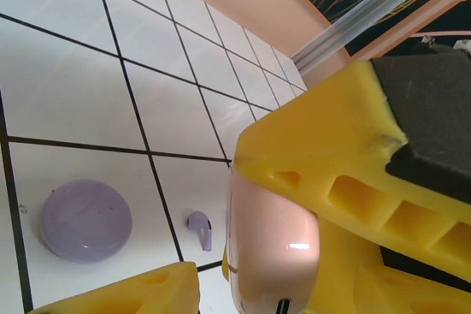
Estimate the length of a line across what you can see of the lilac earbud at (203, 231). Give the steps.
Physical size: about 2.9 cm
Opposite edges: (190, 213), (211, 242)
Apparent size = sqrt((211 - 190)^2 + (242 - 213)^2) = 36 px
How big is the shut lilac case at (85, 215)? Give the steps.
Physical size: about 4.7 cm
Opposite edges: (85, 179), (85, 263)
Apparent size = 263 - 179 = 84 px
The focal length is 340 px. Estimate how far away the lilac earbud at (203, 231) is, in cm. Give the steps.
Distance from the camera = focal length * physical size / apparent size = 340 * 2.9 / 36 = 27.4 cm
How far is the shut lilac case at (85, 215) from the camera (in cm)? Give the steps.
Distance from the camera = focal length * physical size / apparent size = 340 * 4.7 / 84 = 19.0 cm
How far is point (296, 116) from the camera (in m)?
0.08
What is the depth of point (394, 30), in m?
0.75
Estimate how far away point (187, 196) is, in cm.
28.6
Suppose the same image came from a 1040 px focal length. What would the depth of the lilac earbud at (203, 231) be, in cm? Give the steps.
Distance from the camera = focal length * physical size / apparent size = 1040 * 2.9 / 36 = 83.8 cm
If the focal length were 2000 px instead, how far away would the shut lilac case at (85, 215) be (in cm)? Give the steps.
Distance from the camera = focal length * physical size / apparent size = 2000 * 4.7 / 84 = 111.9 cm
